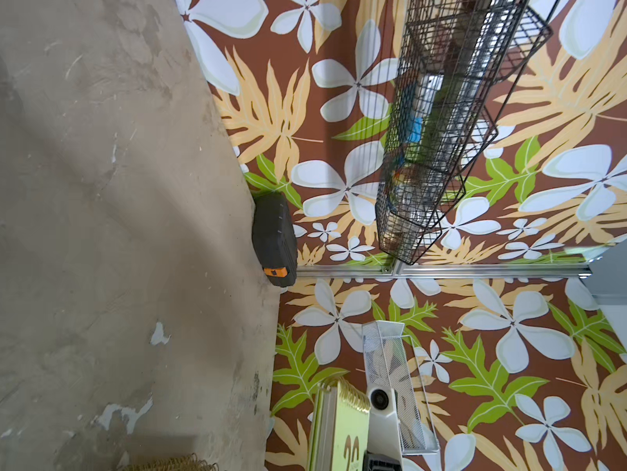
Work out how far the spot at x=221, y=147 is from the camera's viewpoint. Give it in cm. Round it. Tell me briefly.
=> 41 cm from the camera.
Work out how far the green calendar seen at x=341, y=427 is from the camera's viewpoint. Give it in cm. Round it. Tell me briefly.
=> 18 cm from the camera.
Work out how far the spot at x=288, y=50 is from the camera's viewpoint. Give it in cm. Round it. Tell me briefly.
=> 39 cm from the camera.
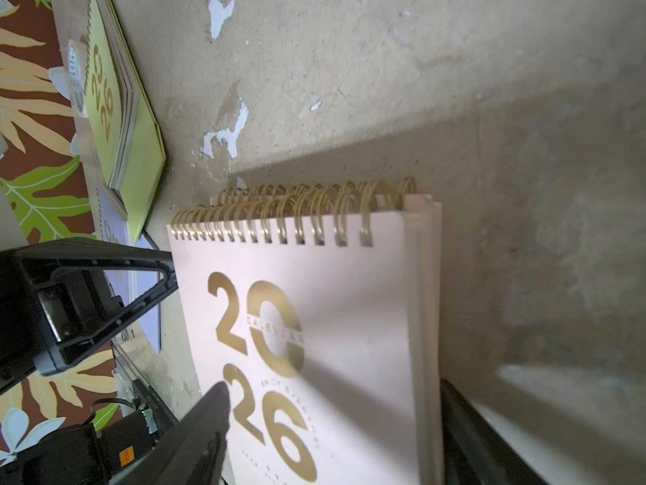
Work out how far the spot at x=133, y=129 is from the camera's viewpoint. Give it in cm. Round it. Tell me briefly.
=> 28 cm from the camera.
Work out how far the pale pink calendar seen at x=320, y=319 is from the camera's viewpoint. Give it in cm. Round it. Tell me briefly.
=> 9 cm from the camera.
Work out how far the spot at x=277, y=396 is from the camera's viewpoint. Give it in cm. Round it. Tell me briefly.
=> 11 cm from the camera.
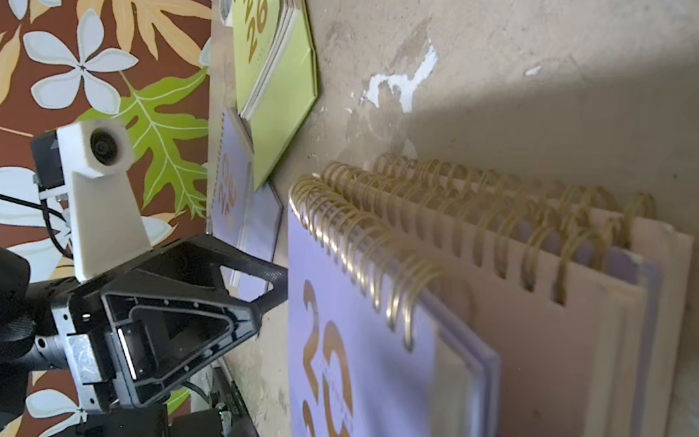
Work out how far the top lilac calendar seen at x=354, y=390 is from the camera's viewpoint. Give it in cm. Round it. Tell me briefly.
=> 12 cm from the camera.
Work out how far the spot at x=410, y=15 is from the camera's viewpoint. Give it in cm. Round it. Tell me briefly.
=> 21 cm from the camera.
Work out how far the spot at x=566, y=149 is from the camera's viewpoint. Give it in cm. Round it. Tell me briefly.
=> 14 cm from the camera.
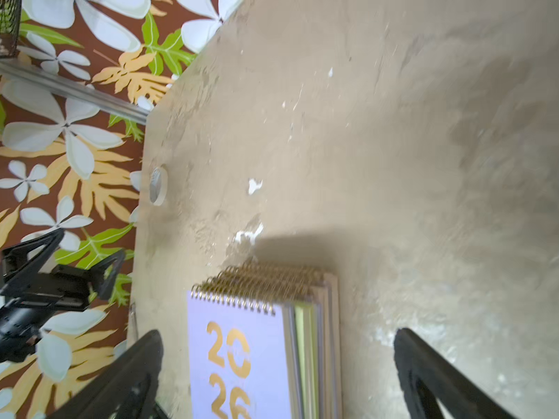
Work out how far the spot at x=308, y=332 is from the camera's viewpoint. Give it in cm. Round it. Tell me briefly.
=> 18 cm from the camera.
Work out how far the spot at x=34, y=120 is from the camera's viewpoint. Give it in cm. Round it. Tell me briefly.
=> 63 cm from the camera.
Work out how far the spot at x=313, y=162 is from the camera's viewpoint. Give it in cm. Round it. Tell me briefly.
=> 27 cm from the camera.
